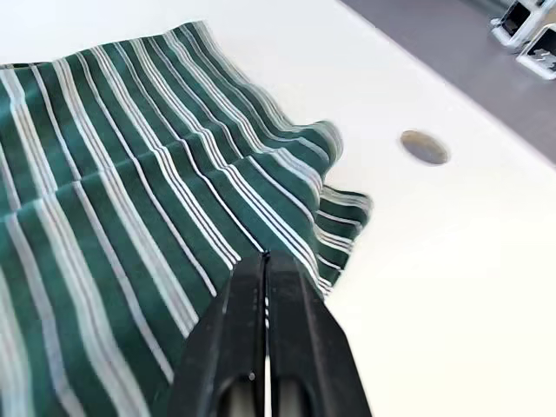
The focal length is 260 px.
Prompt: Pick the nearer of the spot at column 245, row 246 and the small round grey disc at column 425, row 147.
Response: That's the spot at column 245, row 246.

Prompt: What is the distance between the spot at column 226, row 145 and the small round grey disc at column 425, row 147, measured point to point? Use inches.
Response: roughly 7.7 inches

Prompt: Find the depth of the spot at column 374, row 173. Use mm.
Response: Looks like 225 millimetres.

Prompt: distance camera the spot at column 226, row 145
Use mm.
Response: 203 millimetres from the camera.

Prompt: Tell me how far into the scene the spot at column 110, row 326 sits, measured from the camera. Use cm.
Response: Maybe 13.1 centimetres.

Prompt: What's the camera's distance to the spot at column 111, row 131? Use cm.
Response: It's roughly 19.5 centimetres from the lens.

